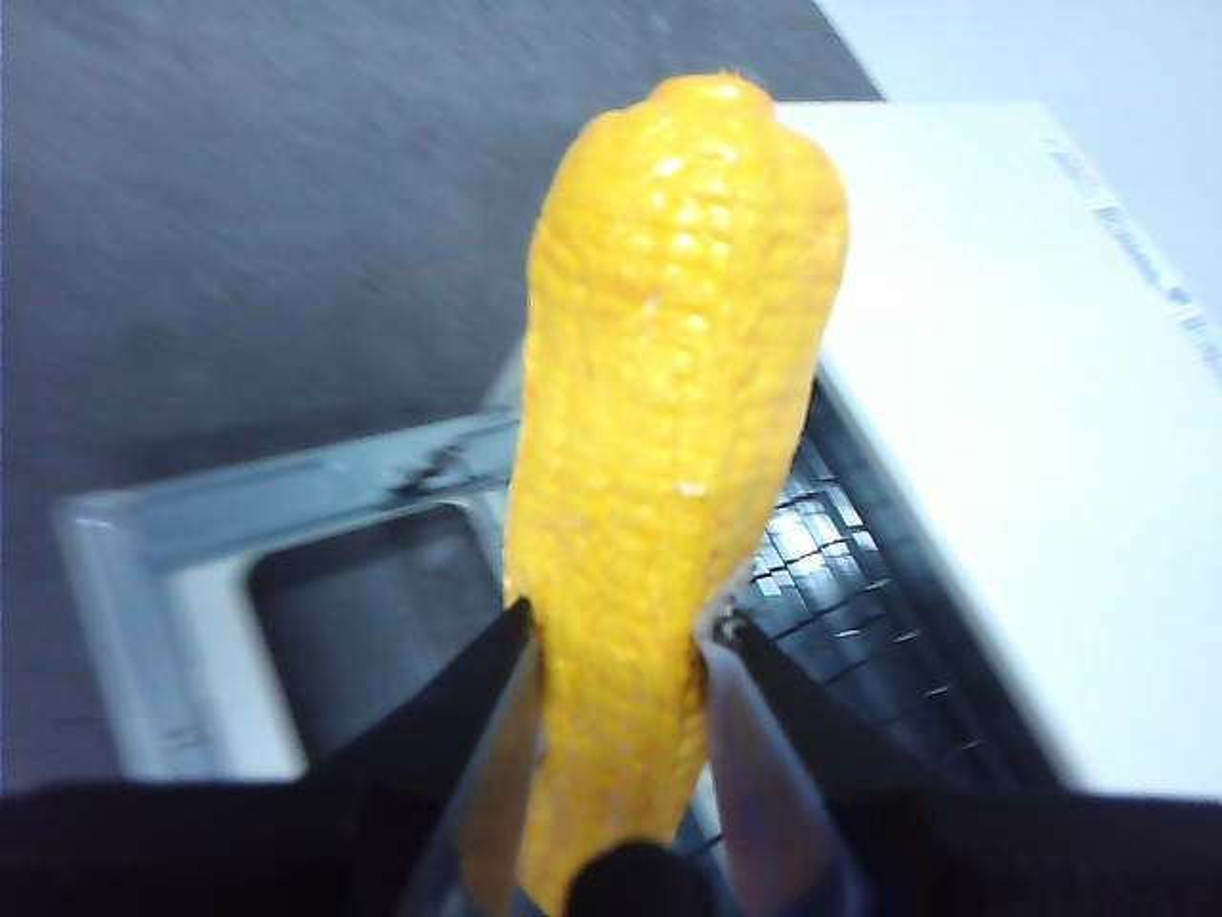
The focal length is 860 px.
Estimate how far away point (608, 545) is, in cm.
11.1
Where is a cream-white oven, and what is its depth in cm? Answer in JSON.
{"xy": [991, 381], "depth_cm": 24.3}
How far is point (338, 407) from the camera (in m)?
0.37
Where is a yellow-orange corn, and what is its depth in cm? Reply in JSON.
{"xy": [671, 438], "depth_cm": 10.4}
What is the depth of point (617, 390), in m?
0.10
